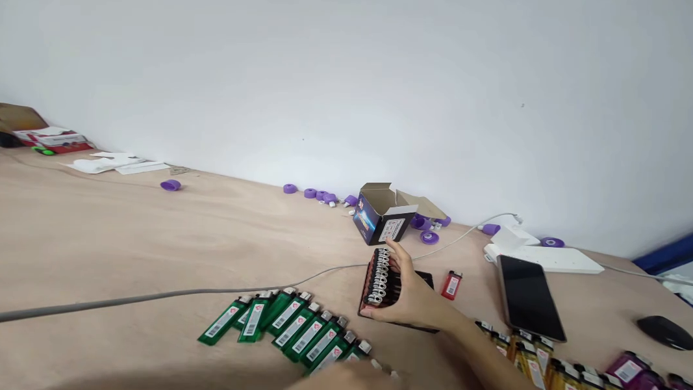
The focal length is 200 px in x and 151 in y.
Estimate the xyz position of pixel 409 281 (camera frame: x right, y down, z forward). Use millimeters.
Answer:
(87, 160, 267)

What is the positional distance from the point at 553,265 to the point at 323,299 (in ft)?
1.615

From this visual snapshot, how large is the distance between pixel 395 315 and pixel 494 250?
332mm

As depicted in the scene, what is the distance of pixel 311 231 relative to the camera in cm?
46.3

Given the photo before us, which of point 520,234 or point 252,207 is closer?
point 520,234

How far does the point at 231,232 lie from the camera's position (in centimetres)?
43.2

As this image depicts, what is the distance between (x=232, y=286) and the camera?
1.058 feet

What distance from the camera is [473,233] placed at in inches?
20.69

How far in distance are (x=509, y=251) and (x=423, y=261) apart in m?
0.199

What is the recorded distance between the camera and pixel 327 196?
58.7 cm

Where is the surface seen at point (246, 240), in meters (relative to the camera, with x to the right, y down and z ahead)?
(-0.212, 0.127, 0.417)

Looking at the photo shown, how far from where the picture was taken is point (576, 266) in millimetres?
418

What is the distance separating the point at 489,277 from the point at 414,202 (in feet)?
0.820

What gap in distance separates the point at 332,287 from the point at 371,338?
0.110 metres

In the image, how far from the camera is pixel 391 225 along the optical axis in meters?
0.406

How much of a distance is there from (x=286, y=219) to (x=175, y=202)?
298 millimetres

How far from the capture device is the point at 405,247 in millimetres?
461

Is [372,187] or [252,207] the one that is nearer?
[372,187]

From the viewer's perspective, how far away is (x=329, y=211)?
55.4cm

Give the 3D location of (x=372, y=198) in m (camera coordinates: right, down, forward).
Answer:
(0.061, 0.013, 0.470)
